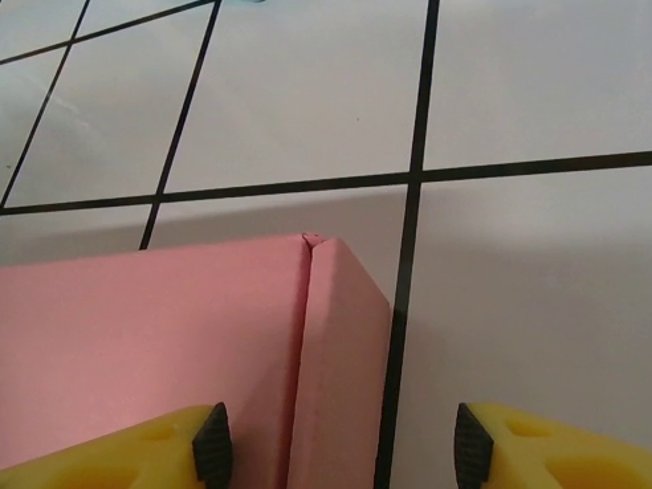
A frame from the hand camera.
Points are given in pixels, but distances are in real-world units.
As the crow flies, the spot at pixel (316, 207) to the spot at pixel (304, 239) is 5.8 centimeters.
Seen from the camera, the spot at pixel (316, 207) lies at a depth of 16.2 centimeters.
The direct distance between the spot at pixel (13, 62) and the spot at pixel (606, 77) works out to 30.5 centimeters.
